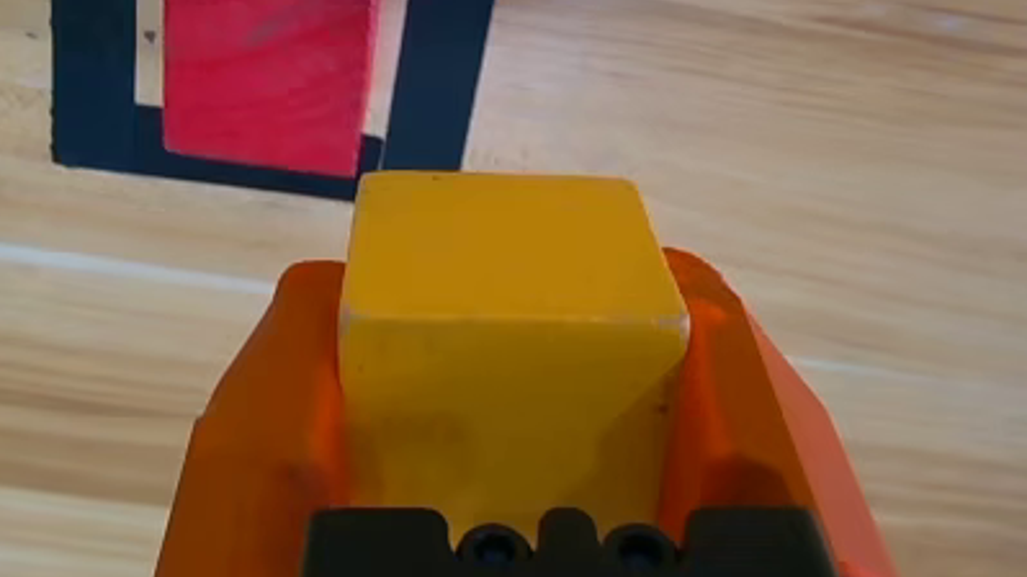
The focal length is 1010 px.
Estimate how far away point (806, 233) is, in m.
0.264
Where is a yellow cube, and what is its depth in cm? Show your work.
Pixel: (513, 315)
Edge pixels: (341, 355), (680, 355)
Apparent size = 680 - 341 = 339 px
Actual size ≈ 4.0 cm
Depth = focal length × actual size / apparent size = 1010 × 4.0 / 339 = 11.9 cm
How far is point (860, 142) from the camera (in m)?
0.250
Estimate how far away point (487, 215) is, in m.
0.134
